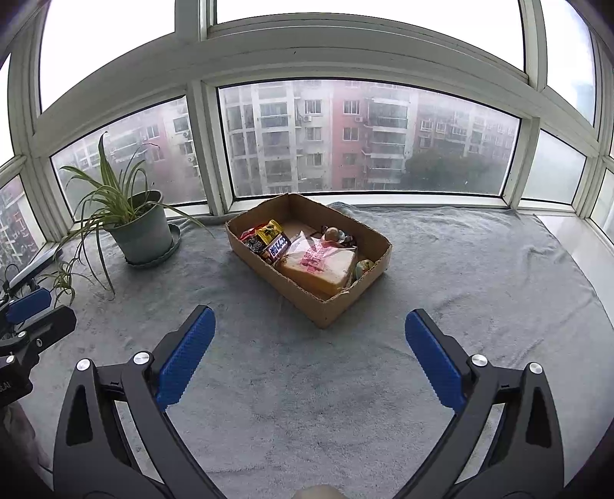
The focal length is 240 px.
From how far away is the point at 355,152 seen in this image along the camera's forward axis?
0.52 m

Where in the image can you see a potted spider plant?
(130, 218)

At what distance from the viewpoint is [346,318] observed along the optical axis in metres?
0.33

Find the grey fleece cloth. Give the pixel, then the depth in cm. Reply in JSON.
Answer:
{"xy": [460, 276], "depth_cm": 37.3}

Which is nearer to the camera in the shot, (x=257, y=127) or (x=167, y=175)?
(x=257, y=127)

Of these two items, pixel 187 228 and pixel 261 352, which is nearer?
pixel 261 352

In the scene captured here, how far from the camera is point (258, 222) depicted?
1.552 ft

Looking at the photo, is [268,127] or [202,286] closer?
[202,286]

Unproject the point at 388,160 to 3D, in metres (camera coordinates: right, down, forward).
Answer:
(0.195, -0.202, 0.527)

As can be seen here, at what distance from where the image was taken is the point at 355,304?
0.35 m

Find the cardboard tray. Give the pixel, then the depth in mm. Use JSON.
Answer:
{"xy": [337, 307], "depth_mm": 303}

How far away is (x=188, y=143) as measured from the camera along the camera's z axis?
0.47m

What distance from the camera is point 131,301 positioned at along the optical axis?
343 millimetres

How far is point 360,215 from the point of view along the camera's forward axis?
0.54 metres

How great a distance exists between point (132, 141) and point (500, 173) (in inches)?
41.28

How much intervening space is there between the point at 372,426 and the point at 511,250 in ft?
1.67

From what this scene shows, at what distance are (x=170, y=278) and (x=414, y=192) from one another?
61.0cm

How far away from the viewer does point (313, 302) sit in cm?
28.9

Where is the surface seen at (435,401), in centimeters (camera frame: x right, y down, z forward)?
(15.6, 19.5, 21.3)

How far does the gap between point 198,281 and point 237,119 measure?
0.35 m
